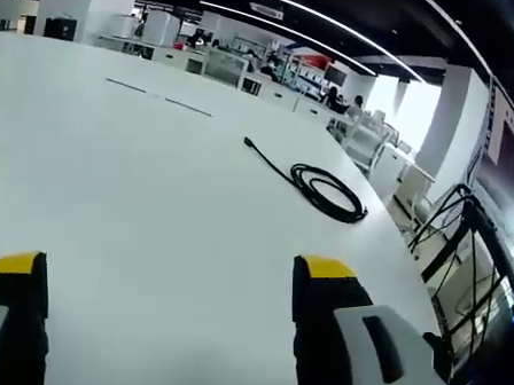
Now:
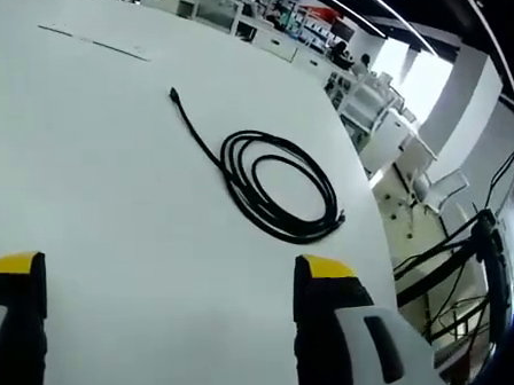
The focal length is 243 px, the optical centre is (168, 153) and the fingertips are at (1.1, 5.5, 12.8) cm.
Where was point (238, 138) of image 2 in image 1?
[295, 168]
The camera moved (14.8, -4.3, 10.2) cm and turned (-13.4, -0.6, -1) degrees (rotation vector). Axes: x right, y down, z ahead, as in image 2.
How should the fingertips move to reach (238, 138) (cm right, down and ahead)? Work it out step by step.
Same point in image 1: (295, 168)
Lens distortion: too large to triangulate
Estimated depth ≈ 27.6 cm
Right of the camera ≈ 8.1 cm
Down from the camera ≈ -1.8 cm
From the fingertips = (right, down, depth) - fingertips = (8.1, -1.8, 27.6) - (1.1, 5.5, 12.8) = (7.0, -7.3, 14.8) cm
Between the fingers? no
